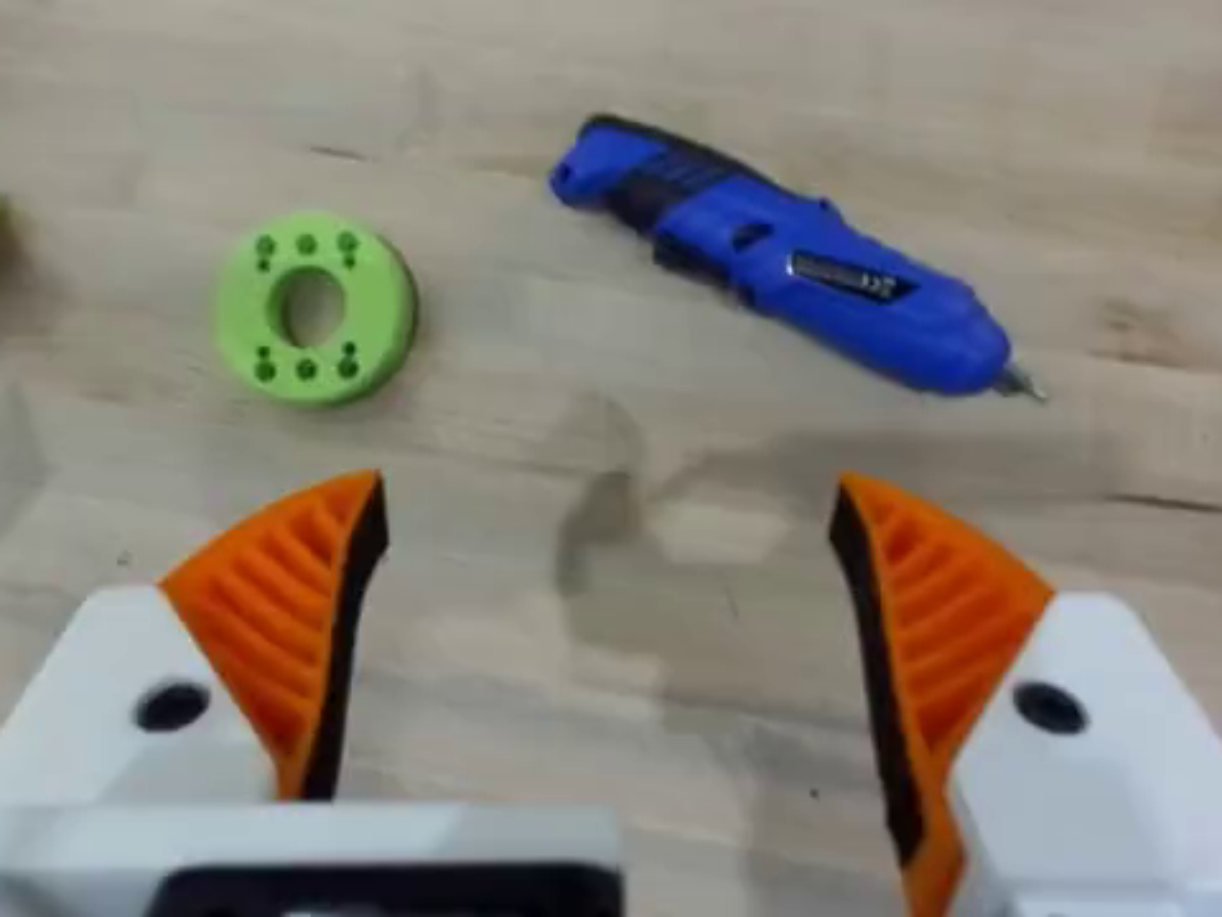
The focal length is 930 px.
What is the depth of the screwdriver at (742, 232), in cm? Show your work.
True size ~ 22.3 cm
Edge pixels: (571, 145), (1027, 377)
Apparent size = sqrt((1027 - 571)**2 + (377 - 145)**2) = 512 px
Depth = focal length * true size / apparent size = 930 * 22.3 / 512 = 40.5 cm
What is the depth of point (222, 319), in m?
0.43
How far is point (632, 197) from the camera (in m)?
0.40
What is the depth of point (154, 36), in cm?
46.3
